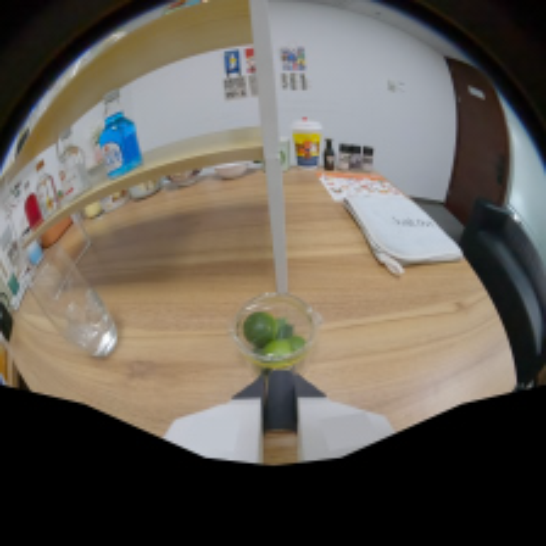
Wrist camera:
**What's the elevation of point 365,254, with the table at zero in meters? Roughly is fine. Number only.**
0.00

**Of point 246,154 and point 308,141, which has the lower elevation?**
point 308,141

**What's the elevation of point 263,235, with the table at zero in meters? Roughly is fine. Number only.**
0.00

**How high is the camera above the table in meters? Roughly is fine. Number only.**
0.18

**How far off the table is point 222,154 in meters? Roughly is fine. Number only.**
0.16

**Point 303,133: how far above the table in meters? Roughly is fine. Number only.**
0.11

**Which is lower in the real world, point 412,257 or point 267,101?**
point 412,257

